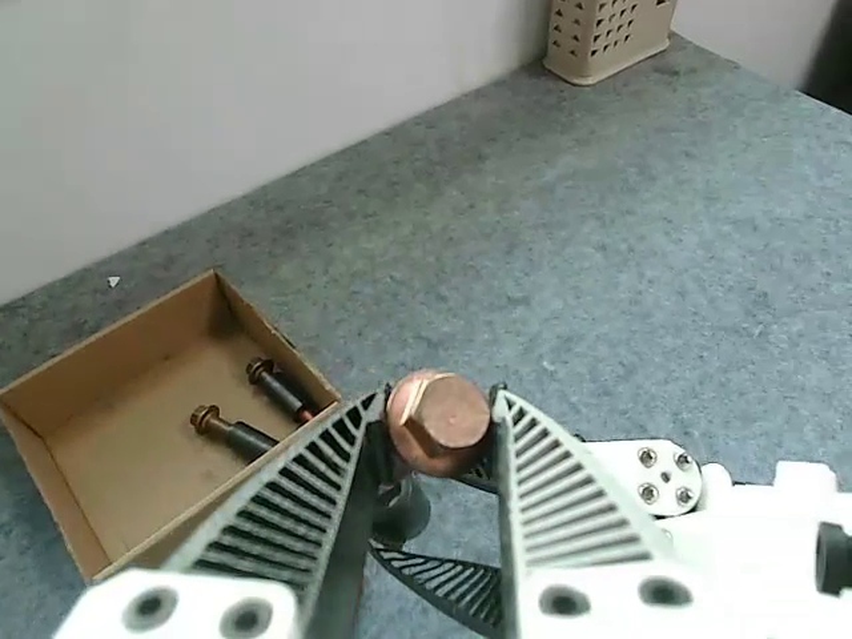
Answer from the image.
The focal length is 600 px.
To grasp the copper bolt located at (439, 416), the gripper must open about 0.8 inches.
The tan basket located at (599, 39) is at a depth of 24.2 inches.
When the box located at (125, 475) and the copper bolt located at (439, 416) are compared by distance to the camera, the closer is the copper bolt.
